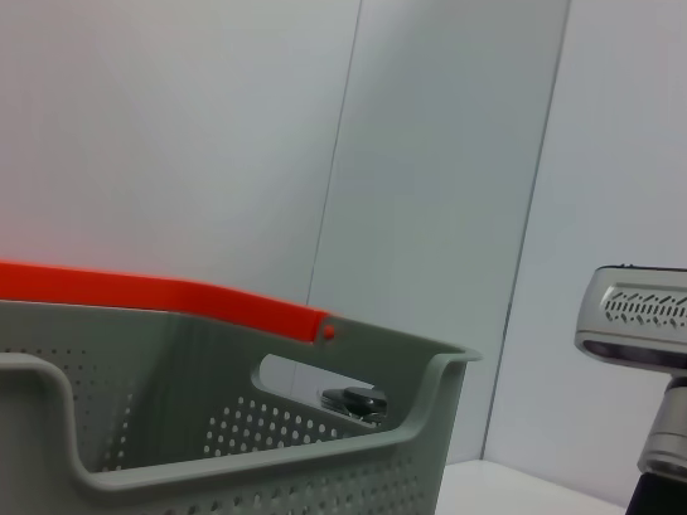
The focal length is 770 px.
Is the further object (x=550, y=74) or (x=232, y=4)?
(x=550, y=74)

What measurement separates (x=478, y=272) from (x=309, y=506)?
2.089ft

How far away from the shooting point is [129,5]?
513 mm

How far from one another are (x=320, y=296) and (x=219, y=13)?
267 mm

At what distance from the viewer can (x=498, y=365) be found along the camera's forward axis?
0.996 metres

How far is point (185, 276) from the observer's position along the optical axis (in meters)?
0.587

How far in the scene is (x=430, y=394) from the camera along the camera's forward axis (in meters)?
0.364

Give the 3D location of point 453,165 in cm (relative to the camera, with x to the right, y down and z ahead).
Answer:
(11.8, -10.0, 83.4)

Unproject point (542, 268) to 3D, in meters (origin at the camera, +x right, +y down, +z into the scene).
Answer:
(0.249, 0.014, 0.969)

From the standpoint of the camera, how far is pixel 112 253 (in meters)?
0.534

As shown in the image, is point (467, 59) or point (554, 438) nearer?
point (467, 59)

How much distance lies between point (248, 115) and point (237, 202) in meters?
0.069

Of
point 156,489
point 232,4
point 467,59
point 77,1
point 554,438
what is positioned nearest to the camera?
point 156,489

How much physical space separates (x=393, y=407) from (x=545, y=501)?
47.6 cm

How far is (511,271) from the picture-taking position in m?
0.976

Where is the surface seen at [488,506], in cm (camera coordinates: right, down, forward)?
(15.0, 26.0, 80.2)

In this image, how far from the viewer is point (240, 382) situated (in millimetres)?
538

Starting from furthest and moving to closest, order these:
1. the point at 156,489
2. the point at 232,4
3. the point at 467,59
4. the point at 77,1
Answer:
the point at 467,59, the point at 232,4, the point at 77,1, the point at 156,489

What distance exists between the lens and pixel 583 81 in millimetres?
951

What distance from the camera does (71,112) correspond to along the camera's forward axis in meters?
0.494

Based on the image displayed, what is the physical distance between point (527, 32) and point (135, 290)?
0.586 m

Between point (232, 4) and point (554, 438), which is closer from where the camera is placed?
point (232, 4)

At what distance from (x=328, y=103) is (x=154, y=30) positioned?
18.4cm
